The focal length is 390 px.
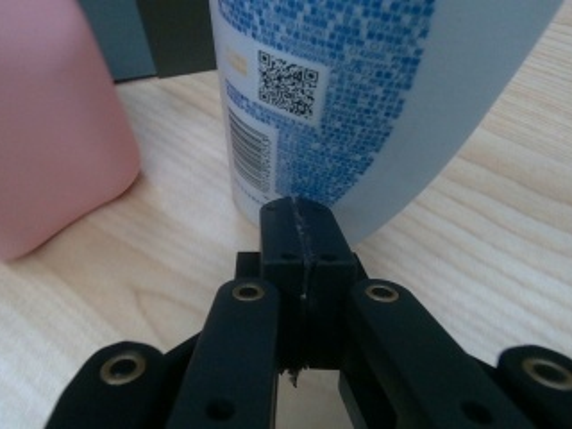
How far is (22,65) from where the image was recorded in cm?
8.2

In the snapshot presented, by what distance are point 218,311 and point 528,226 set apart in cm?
12.2

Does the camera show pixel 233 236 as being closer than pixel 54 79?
No

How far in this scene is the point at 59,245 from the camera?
0.128 metres

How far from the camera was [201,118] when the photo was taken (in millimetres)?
158

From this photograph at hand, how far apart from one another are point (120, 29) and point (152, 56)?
0.016 m

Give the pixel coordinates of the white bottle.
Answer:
(340, 99)

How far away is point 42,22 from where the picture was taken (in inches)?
3.25

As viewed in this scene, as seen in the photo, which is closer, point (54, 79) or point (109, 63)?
point (54, 79)

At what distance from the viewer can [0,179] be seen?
0.321 feet

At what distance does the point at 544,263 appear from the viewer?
13.5 centimetres

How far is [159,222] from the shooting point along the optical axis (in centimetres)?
13.4

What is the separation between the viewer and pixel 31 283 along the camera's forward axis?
12.1 centimetres

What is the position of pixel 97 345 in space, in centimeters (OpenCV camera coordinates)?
(-5.7, 4.0, 11.3)

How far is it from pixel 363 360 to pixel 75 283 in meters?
0.097

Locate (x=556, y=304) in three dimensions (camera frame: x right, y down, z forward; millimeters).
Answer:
(85, 28, 129)

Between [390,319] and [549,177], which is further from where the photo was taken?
[549,177]

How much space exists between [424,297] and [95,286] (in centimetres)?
10.6
